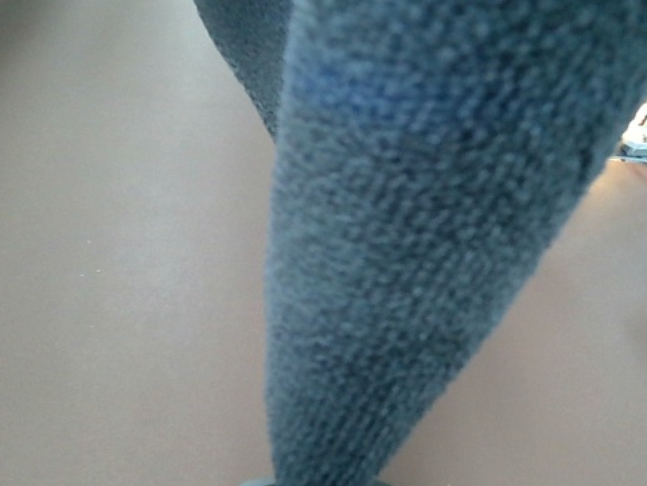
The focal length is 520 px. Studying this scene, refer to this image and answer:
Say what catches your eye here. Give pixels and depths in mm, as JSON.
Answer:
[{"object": "grey towel", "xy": [432, 174], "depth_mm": 72}]

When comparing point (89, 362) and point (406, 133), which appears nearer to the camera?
point (406, 133)

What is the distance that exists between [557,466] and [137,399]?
29.2 cm

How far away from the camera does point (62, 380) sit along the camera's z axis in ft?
1.16

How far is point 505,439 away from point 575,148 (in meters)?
0.34

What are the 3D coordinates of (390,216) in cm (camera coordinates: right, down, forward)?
(1.0, -0.4, 7.5)

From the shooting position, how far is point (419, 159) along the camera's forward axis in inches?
2.81

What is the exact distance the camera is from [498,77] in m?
0.07

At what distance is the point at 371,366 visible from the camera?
0.08m

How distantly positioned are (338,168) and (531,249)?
3.2cm

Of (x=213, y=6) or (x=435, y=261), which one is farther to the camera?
(x=213, y=6)

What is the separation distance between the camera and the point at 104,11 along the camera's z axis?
77.4 cm

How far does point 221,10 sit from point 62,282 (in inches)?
12.49

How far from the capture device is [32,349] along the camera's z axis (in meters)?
0.37

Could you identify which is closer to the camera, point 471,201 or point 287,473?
point 471,201

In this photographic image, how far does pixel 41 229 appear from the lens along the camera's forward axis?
17.82 inches

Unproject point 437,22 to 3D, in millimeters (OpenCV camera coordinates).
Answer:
(14, -28, 65)

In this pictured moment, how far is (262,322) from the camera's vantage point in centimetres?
40.9
